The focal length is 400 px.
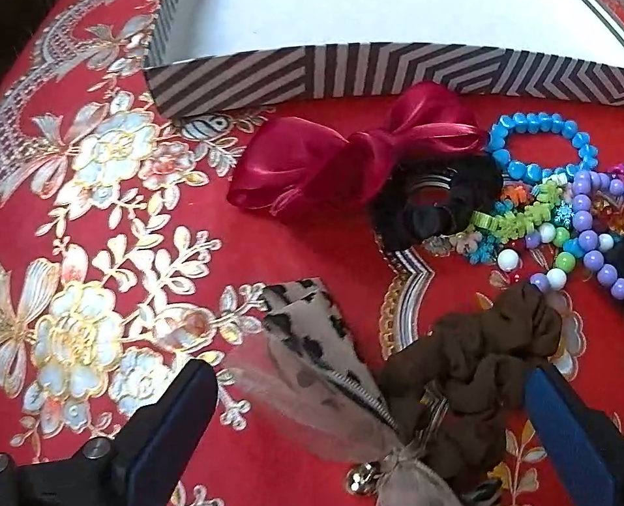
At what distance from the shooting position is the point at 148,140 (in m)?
0.196

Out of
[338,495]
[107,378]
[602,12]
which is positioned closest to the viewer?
[338,495]

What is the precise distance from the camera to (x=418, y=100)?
0.166 m

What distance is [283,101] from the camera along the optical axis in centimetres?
20.2

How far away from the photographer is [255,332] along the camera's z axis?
0.152 metres

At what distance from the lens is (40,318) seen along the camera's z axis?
156mm

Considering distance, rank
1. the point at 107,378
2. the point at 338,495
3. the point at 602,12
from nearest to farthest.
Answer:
the point at 338,495 < the point at 107,378 < the point at 602,12

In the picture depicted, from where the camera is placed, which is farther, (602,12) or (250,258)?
(602,12)

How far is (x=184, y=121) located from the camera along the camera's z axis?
0.657 ft

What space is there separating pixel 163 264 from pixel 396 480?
0.407ft

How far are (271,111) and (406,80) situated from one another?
71 millimetres

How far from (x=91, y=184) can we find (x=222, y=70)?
0.089 m

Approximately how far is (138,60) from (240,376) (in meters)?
0.212

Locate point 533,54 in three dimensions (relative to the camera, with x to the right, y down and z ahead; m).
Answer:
(0.113, -0.108, 0.171)

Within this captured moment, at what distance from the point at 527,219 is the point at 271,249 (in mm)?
111

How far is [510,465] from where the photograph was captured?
125 mm

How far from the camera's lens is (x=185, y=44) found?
220 mm

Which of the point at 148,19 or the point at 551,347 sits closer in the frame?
the point at 551,347

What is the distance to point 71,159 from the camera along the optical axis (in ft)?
0.638

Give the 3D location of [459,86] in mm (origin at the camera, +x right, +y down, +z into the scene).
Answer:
(77, -92, 194)

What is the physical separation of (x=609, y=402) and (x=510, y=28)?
261 mm

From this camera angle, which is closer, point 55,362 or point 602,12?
point 55,362

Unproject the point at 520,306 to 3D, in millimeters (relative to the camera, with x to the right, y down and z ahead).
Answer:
(73, 19, 127)
